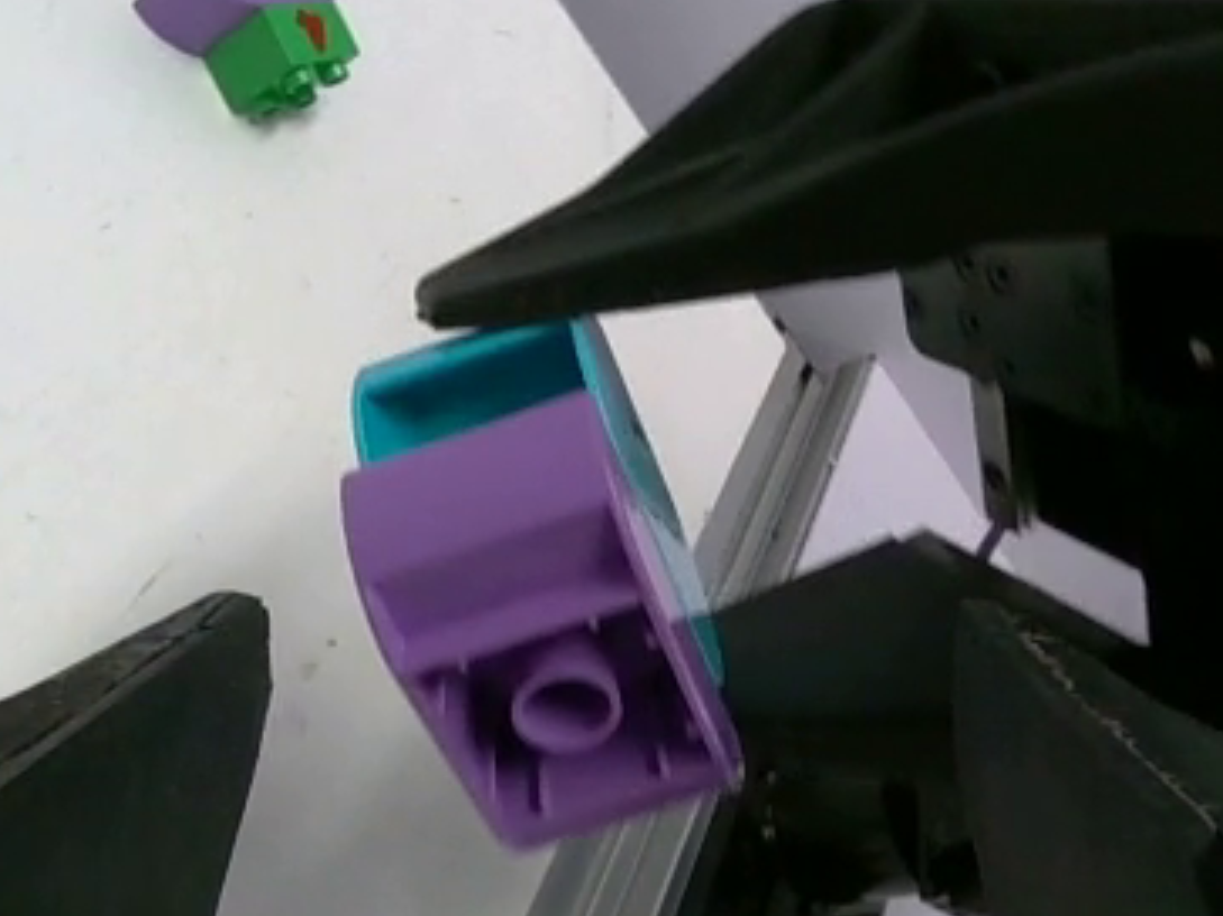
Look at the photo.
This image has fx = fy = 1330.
If this picture were projected onto a screen, which side would the green brick seen at x=267, y=65 be on for the audience in front: left or right? left
If the photo is flipped horizontally, on which side of the green brick seen at x=267, y=65 would the purple brick seen at x=537, y=644 appear: right or left? left
If the gripper always grabs whichever remaining object is closest to the camera, would it grab the purple brick seen at x=537, y=644 earlier than the green brick seen at x=267, y=65? yes
With one ping from a sonar on the camera, would it pick up the echo off the green brick seen at x=267, y=65 before the one off the purple brick seen at x=537, y=644? no
